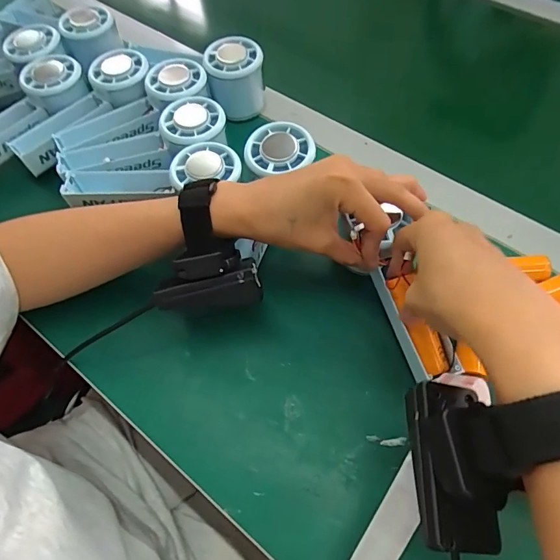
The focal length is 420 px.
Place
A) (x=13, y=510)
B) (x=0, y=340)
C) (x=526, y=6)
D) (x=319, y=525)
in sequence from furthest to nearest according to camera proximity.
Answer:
(x=526, y=6), (x=0, y=340), (x=319, y=525), (x=13, y=510)

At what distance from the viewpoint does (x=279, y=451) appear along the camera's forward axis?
0.29 m

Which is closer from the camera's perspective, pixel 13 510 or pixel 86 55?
pixel 13 510

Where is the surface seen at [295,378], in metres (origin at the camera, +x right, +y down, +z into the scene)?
(0.012, 0.073, 0.314)

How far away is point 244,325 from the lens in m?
0.33

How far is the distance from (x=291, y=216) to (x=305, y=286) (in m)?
0.10

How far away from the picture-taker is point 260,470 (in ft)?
0.94

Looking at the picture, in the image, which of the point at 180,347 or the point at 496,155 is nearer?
the point at 180,347

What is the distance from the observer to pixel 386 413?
0.975 ft

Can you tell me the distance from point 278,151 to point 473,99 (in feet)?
2.96

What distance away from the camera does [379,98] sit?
1.14 m

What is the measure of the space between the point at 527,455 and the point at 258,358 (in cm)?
19.8

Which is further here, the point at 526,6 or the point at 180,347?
the point at 526,6

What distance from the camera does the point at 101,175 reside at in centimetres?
37.0

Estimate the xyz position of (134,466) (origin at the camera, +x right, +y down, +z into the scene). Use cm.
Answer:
(-14.8, 18.9, 42.9)

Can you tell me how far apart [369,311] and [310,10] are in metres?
0.76

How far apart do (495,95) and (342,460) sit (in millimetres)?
1009

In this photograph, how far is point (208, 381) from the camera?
0.32 meters

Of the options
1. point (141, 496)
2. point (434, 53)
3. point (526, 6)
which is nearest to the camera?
point (141, 496)

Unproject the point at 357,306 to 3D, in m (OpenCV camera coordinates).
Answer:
(0.062, 0.021, 0.336)

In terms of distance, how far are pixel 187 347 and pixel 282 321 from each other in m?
0.08

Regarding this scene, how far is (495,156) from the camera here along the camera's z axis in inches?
44.81

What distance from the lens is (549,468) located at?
0.491ft
